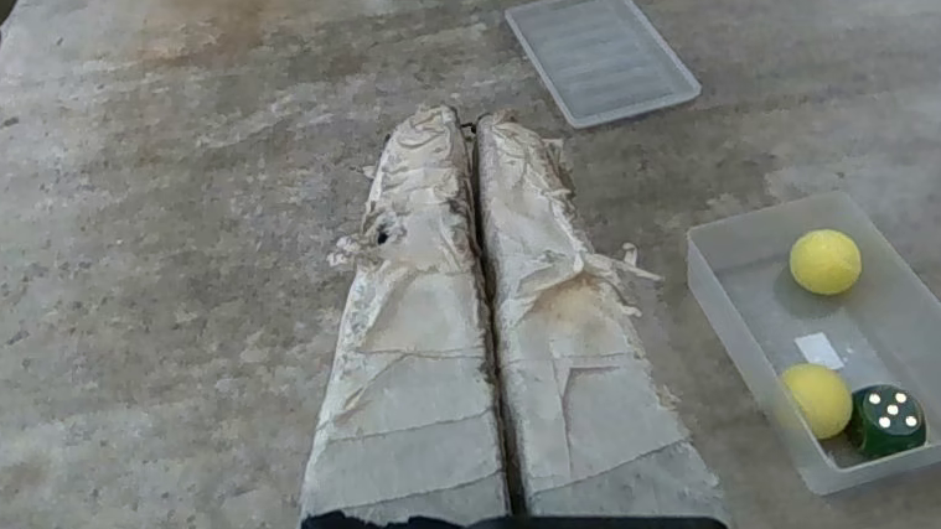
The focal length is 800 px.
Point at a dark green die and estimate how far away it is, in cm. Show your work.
Position in the image: (887, 419)
Opposite edges: (874, 386), (893, 455)
Size in pixels = √((893 − 874)² + (455 − 386)²) = 72 px
True size ≈ 5.8 cm
Depth = focal length × true size ÷ size in pixels = 800 × 5.8 ÷ 72 = 64.4 cm
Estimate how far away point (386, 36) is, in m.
1.204
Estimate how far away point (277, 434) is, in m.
0.790
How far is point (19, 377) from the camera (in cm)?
86.9
